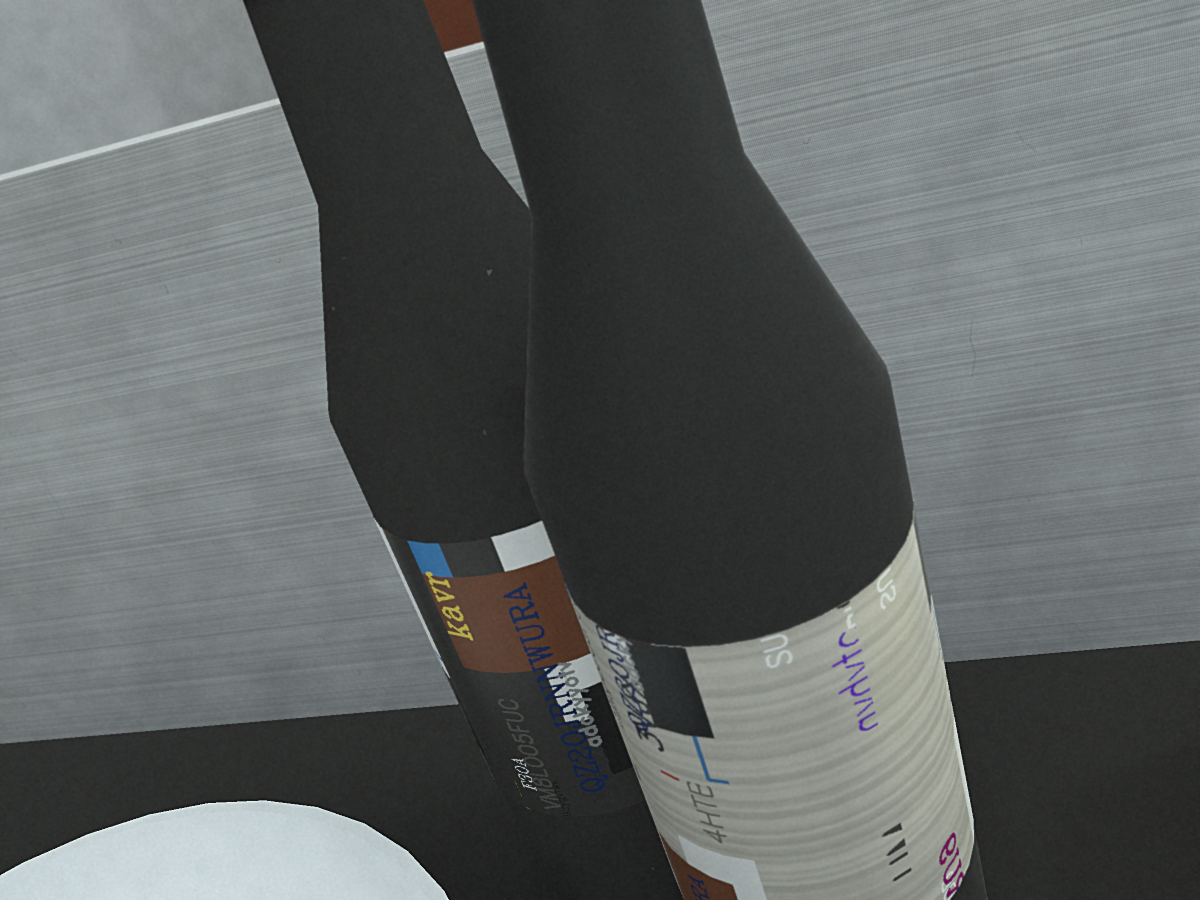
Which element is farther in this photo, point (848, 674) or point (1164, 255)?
point (1164, 255)

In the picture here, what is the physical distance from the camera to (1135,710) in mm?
286

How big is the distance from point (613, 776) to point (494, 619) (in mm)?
48

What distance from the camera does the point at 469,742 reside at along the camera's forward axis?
1.139 ft

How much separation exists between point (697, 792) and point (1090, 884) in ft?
0.37

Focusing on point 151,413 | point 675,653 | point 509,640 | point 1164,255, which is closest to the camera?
point 675,653

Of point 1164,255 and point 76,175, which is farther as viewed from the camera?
point 76,175

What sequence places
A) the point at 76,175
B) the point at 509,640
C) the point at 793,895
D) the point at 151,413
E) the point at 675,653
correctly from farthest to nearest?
the point at 151,413
the point at 76,175
the point at 509,640
the point at 793,895
the point at 675,653

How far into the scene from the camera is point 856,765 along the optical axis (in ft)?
0.61

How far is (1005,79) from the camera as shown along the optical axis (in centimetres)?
52.8

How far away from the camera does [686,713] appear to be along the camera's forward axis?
0.18 m

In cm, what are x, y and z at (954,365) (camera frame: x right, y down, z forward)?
(18.5, -4.4, 60.7)

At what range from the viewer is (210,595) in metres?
0.80

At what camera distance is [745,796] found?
0.19 m

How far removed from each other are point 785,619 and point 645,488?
0.03 meters

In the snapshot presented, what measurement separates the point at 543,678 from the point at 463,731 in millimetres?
128

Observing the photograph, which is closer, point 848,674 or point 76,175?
point 848,674

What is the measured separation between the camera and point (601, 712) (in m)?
0.24

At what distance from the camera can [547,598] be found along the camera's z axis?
22.5 centimetres

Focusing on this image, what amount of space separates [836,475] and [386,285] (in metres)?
0.09

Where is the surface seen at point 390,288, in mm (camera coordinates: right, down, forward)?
(-37, -28, 204)

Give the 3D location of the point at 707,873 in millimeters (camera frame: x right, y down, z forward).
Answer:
(19, 75, 206)

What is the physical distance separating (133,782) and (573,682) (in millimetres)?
213
